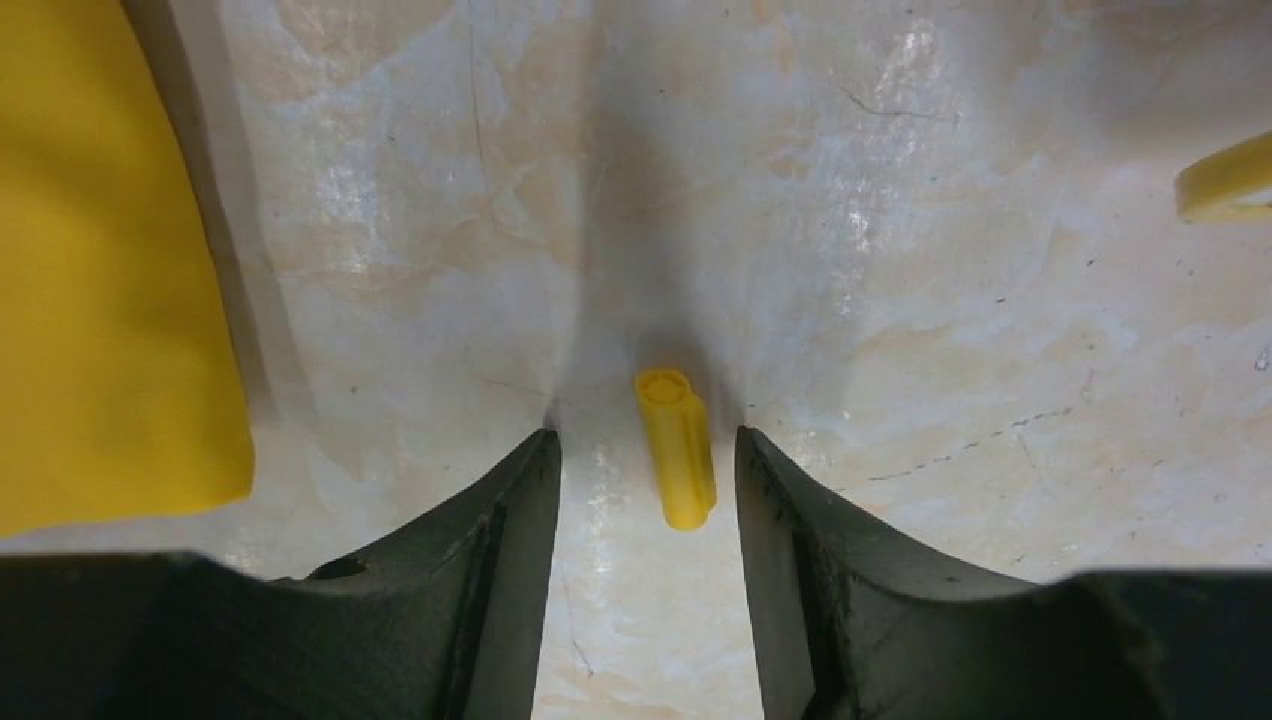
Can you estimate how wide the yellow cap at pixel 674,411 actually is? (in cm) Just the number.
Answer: 1.3
